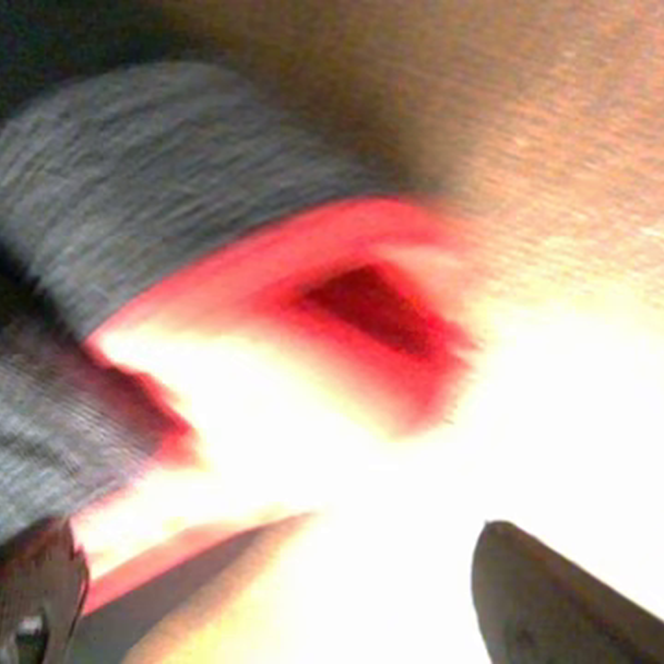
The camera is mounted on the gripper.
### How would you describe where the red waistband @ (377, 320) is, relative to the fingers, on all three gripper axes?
right: 2.1 centimetres, up: 2.0 centimetres, forward: 4.5 centimetres

